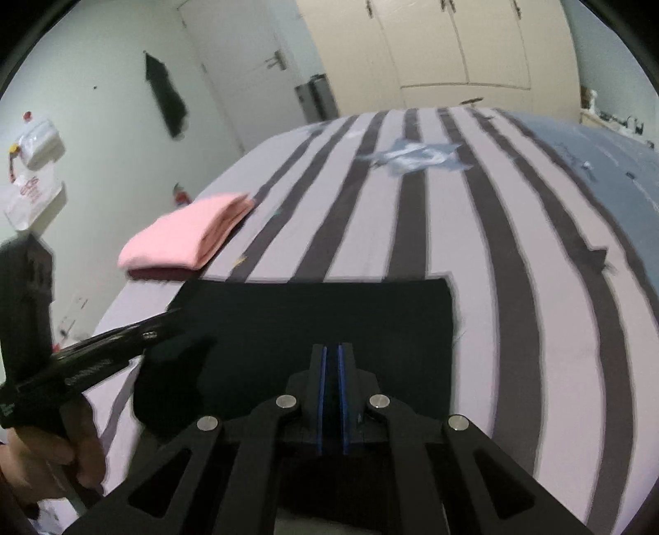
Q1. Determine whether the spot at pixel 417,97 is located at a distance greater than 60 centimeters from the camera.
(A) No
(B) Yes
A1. (B)

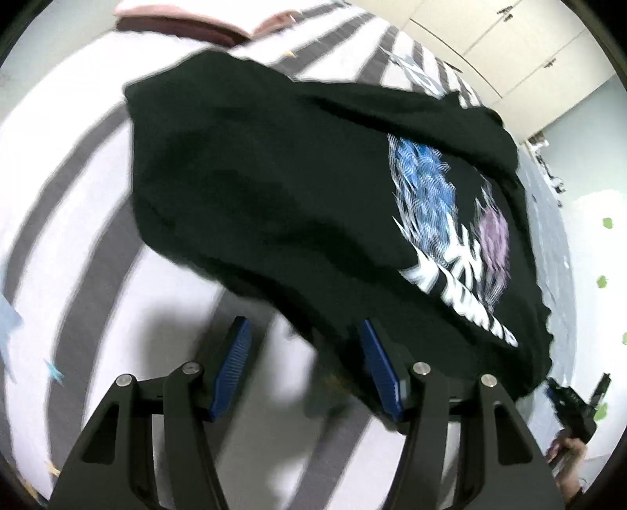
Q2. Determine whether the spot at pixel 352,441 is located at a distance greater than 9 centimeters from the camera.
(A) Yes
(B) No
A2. (A)

